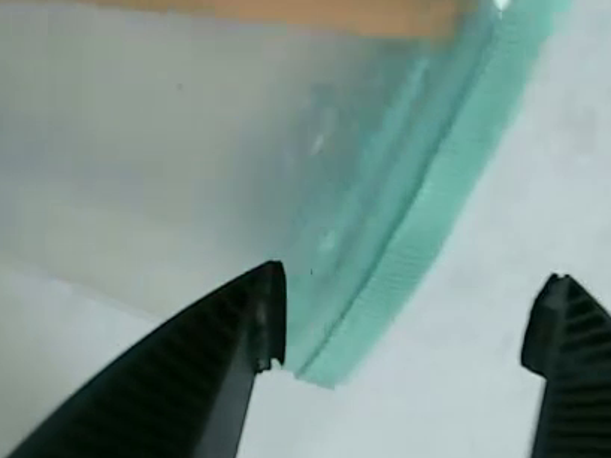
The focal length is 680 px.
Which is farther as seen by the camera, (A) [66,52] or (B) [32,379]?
(B) [32,379]

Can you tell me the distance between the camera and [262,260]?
0.596ft

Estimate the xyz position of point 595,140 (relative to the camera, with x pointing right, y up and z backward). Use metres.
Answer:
(0.066, 0.020, -0.155)

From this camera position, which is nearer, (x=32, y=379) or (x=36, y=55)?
(x=36, y=55)

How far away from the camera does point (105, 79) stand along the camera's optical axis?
0.514 ft

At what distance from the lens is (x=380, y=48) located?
5.68 inches

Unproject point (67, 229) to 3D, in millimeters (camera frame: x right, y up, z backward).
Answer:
(-64, 0, -183)

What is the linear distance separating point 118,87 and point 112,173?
2.4 cm

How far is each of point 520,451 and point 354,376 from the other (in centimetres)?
5.7

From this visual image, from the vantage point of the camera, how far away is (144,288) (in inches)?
7.58

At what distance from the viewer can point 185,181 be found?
17.0 cm

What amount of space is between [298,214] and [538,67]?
0.215 ft

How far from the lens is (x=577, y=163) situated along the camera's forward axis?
15.8 cm

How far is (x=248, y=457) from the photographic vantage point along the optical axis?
230mm

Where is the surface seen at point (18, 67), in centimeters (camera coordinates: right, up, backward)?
(-6.7, 3.8, -15.8)

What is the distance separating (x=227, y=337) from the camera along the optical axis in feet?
0.365

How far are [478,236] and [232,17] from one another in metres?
0.081

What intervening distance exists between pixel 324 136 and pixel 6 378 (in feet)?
0.451

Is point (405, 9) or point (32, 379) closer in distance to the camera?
point (405, 9)

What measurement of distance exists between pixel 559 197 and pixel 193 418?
10.9 cm

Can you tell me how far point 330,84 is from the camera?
150 millimetres
